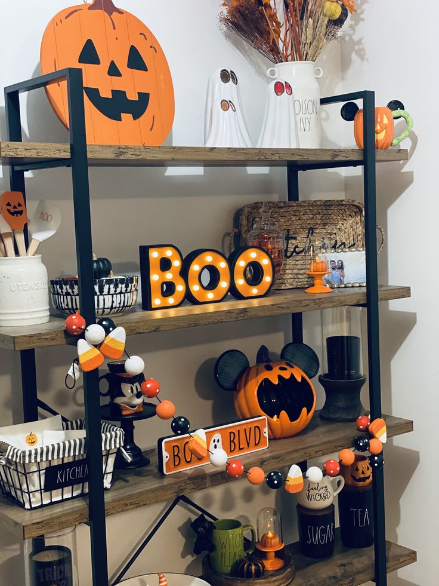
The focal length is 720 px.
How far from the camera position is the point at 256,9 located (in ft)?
6.34

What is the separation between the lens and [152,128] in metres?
1.74

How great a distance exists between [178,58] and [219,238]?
0.49 metres

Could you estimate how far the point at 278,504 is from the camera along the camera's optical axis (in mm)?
2223

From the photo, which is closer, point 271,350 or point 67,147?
point 67,147

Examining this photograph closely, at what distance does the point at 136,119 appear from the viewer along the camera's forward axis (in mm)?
1699

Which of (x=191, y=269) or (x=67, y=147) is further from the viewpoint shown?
(x=191, y=269)

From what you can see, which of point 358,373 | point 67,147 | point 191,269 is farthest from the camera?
point 358,373

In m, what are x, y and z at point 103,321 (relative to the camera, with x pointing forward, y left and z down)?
(1.41, 0.23, 0.06)

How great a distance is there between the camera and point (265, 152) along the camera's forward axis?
1655 millimetres

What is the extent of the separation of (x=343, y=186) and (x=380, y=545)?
1100mm

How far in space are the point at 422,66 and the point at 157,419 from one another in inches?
48.5

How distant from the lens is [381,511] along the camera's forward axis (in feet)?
6.44

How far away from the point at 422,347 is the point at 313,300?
1.77ft

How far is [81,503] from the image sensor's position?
144 cm

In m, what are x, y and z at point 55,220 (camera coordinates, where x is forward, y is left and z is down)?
(1.52, 0.35, -0.15)

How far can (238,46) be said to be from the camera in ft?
6.69

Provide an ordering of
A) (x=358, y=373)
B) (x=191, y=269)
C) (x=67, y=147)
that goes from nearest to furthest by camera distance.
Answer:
(x=67, y=147) < (x=191, y=269) < (x=358, y=373)

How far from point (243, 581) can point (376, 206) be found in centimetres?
115

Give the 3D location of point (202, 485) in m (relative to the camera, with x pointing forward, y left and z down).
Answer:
(1.60, 0.04, 0.43)

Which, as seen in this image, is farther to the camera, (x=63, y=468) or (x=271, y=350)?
(x=271, y=350)

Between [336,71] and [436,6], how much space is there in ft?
1.25

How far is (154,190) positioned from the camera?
1.89 meters
